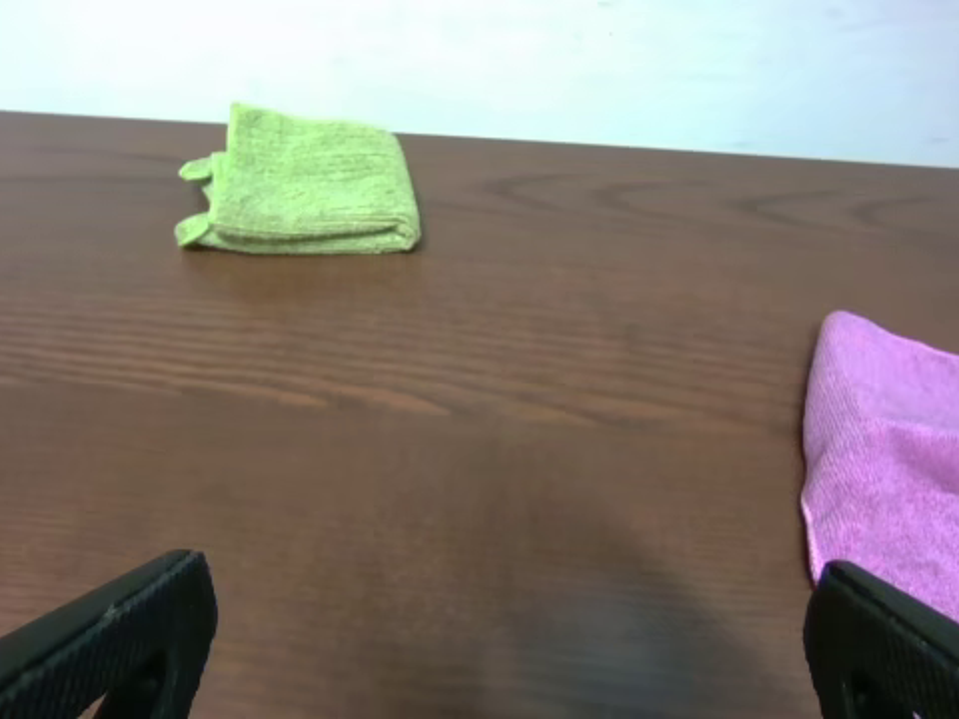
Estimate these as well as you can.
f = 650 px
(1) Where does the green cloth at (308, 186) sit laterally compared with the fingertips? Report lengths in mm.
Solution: Left 132mm.
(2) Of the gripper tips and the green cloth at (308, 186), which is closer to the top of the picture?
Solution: The green cloth at (308, 186).
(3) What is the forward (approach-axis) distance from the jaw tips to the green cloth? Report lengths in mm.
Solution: 369mm.
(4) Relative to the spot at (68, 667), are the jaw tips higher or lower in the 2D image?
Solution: Higher.
